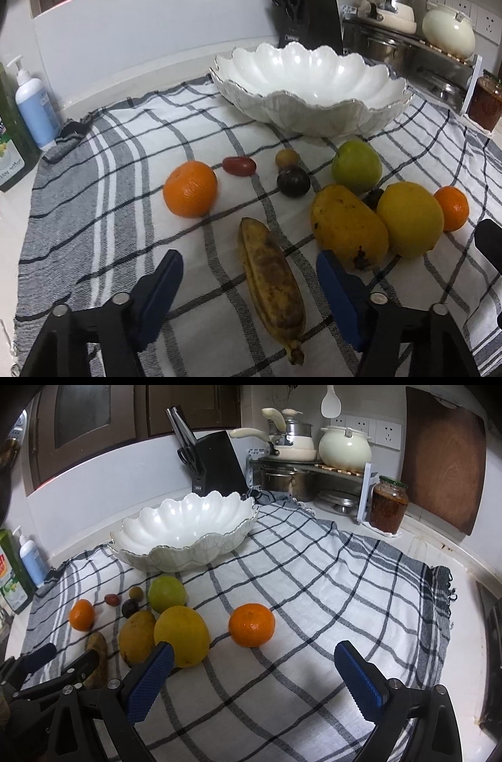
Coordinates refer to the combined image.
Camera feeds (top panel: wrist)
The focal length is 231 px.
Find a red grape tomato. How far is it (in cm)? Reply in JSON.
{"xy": [238, 165], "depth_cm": 21.7}
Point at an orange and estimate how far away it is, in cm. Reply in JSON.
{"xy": [189, 188], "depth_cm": 16.9}
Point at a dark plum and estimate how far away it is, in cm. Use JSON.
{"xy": [292, 181], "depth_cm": 19.5}
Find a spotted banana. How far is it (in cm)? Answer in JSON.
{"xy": [273, 281], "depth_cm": 12.8}
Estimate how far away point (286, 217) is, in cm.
19.0
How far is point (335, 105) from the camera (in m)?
0.187
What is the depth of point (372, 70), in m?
0.318
